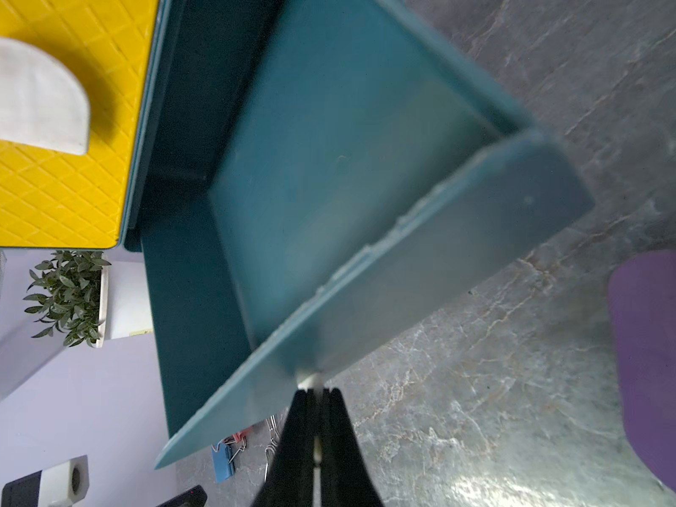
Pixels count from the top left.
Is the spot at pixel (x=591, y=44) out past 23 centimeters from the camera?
No.
